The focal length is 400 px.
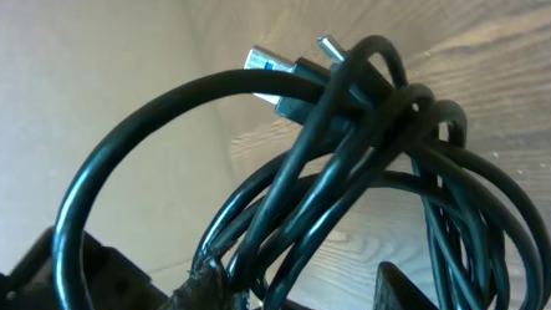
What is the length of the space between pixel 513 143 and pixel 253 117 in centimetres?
49.6

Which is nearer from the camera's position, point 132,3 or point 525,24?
point 525,24

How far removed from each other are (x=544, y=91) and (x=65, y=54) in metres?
0.830

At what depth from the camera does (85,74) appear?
81.9 centimetres

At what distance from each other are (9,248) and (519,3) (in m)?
0.856

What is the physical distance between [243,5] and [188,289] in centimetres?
59.6

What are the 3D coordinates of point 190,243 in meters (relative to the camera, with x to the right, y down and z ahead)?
(-0.176, 0.185, 0.881)

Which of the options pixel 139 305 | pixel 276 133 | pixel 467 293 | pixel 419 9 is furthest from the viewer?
pixel 276 133

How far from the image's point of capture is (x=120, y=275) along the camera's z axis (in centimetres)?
19.0

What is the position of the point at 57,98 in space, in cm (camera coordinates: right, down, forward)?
(-41.4, -10.8, 79.8)

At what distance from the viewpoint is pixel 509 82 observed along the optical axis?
0.237 m

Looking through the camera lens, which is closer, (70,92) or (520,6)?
(520,6)

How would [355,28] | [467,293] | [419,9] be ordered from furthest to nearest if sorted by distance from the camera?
1. [355,28]
2. [419,9]
3. [467,293]

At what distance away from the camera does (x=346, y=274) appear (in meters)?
0.515

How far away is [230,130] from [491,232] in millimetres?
752

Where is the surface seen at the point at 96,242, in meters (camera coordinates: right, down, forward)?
(-0.076, 0.037, 0.180)

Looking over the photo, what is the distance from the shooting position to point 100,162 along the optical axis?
0.090 m

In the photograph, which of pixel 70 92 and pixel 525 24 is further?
pixel 70 92

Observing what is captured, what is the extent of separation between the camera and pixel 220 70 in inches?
31.66

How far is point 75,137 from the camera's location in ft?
2.645

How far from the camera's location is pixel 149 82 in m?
0.868

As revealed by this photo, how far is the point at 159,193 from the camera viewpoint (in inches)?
34.10

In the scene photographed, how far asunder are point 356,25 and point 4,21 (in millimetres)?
713
